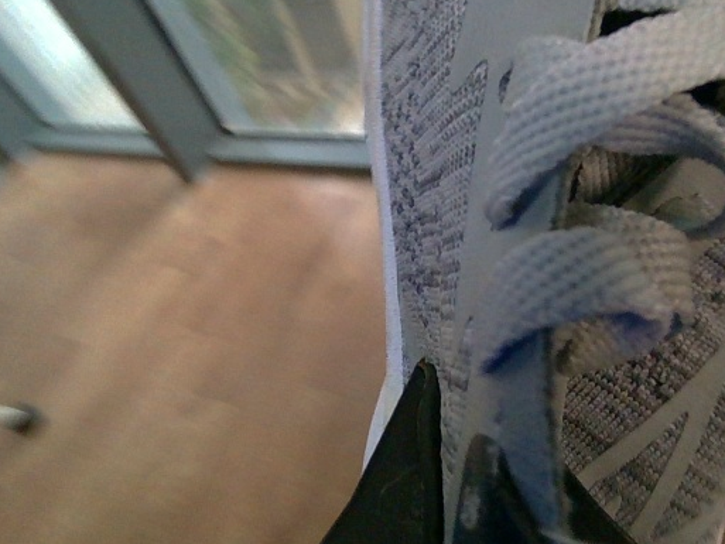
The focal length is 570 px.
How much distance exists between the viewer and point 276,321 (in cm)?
110.5

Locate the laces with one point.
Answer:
(595, 127)

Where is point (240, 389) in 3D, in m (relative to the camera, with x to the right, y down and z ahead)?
(-0.213, 0.207, 1.013)

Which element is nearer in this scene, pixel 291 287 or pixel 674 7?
pixel 674 7

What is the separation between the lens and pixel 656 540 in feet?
0.265

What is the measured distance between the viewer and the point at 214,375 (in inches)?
41.54

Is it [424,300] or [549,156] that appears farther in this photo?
[424,300]

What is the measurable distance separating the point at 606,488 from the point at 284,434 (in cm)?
88.9

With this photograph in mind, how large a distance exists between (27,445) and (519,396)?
1241 millimetres

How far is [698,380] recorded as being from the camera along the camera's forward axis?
0.083m

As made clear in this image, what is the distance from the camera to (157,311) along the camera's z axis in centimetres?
124.1

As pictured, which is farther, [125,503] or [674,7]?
[125,503]

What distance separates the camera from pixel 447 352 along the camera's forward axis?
0.270 ft

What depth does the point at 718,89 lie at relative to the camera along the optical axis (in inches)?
2.37

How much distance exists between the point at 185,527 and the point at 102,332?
53.8 centimetres

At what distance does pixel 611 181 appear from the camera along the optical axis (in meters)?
0.070

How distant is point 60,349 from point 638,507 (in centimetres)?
137.4

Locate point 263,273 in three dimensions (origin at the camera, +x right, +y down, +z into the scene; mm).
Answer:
(-210, 3, 1225)
